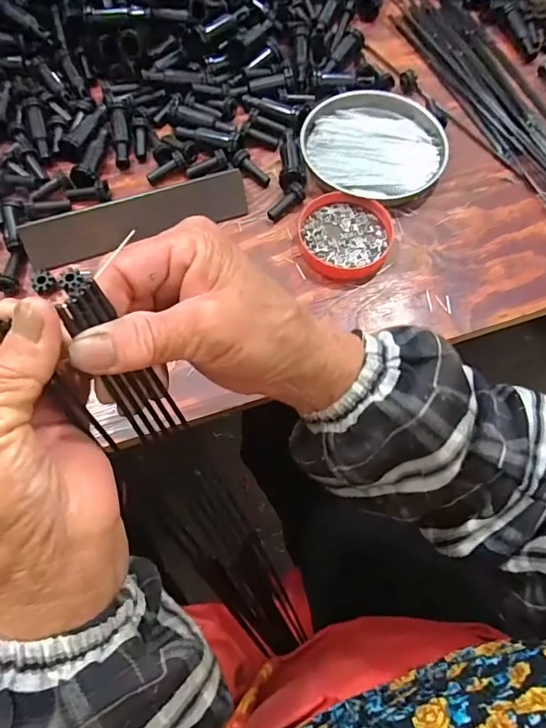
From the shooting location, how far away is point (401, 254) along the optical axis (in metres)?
0.431

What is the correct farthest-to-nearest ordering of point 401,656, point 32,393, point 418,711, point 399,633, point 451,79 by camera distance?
point 451,79 → point 399,633 → point 401,656 → point 418,711 → point 32,393

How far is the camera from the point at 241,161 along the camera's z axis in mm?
457

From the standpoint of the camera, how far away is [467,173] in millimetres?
470

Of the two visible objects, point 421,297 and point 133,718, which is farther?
point 421,297

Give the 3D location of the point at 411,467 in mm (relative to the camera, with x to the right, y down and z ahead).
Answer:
(73, 55, 261)

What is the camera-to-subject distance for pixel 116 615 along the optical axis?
21.2 centimetres

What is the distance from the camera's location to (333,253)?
424mm

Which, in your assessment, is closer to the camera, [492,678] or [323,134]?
[492,678]

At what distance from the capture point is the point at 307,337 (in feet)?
0.764

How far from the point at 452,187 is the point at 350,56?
7.50 inches

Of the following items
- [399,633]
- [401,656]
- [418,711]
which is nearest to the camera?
[418,711]

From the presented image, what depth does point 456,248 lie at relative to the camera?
1.422 feet

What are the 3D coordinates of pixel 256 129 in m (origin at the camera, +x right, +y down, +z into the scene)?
(-0.016, -0.229, 0.482)

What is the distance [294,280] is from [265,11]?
0.332 m

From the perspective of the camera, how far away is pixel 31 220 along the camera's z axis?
0.434m

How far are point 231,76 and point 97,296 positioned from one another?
1.304ft

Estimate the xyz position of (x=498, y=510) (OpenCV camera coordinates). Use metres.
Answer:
(0.124, 0.081, 0.272)

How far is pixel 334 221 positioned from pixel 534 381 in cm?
98.3

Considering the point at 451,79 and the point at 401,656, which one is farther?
the point at 451,79

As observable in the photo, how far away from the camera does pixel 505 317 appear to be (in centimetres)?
40.7

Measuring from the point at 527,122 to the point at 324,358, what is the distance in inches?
16.21

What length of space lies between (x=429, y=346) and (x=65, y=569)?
0.640 ft
